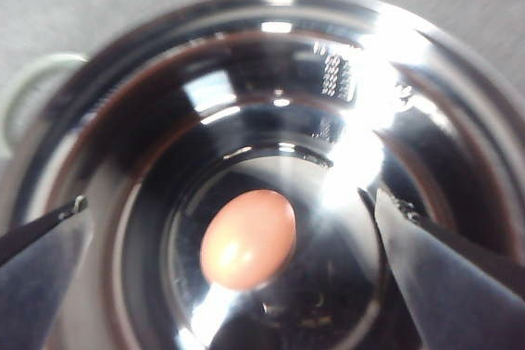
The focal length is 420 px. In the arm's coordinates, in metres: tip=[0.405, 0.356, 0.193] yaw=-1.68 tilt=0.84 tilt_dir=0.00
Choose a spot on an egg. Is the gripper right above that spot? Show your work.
Egg: at (248, 239)
Where the gripper would land: (255, 254)
Gap right in the picture ≈ -0.004 m
Gap up in the picture ≈ 0.007 m
Picture right, in the arm's axes = (cos(yaw), sin(yaw)) = (cos(-1.68), sin(-1.68)) = (-0.109, -0.994)
Picture up, in the arm's axes = (-sin(yaw), cos(yaw)) = (0.994, -0.109)
Move = gap right × picture right + gap up × picture up = -0.004 × (-0.109, -0.994) + 0.007 × (0.994, -0.109) = (0.007, 0.003) m
Target = tip + move = (0.405, 0.356) + (0.007, 0.003) = (0.412, 0.359) m
Length of the move = √(0.007² + 0.003²) = 0.008 m
Lined up (within 0.02 m)? 0.008 < 0.02, so yes
